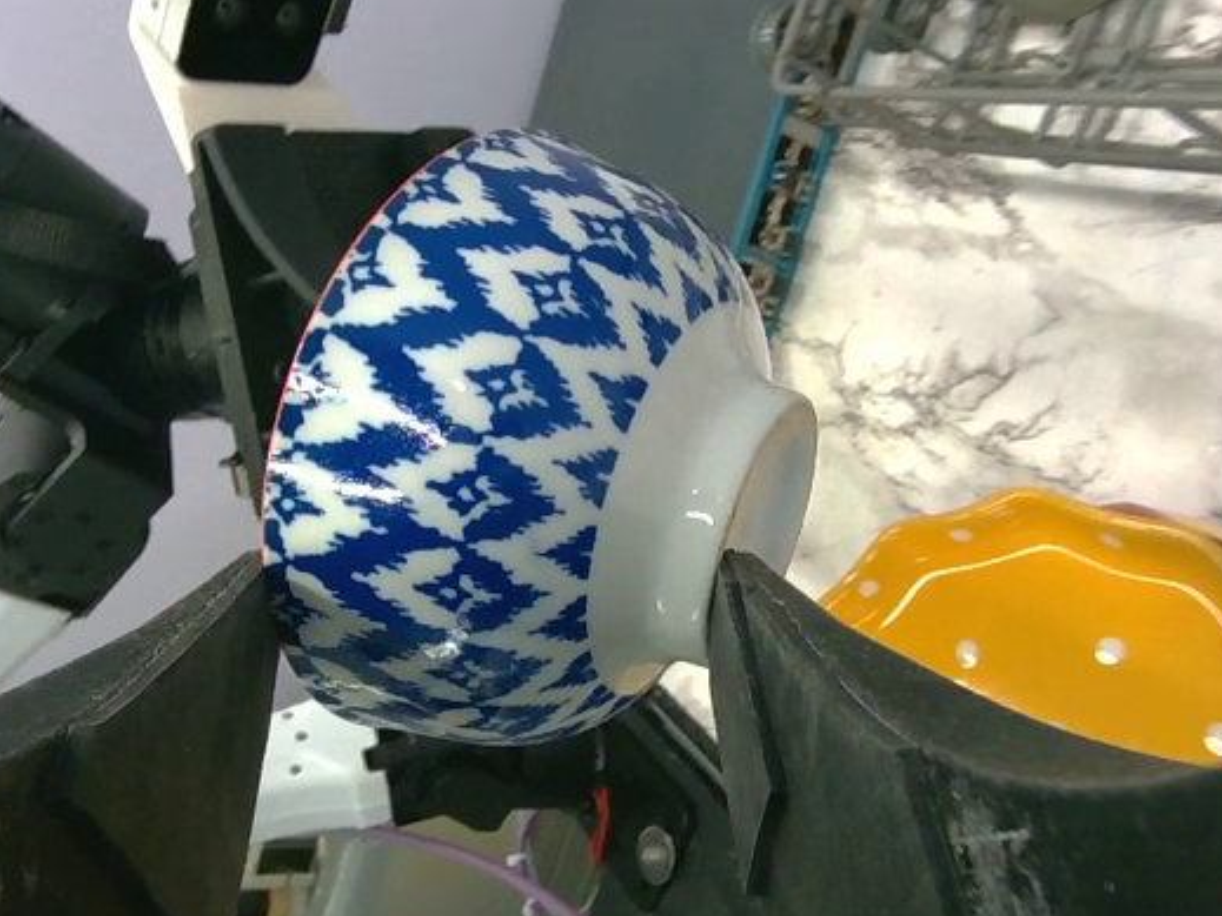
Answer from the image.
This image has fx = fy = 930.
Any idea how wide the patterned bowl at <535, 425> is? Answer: Something like 66 mm.
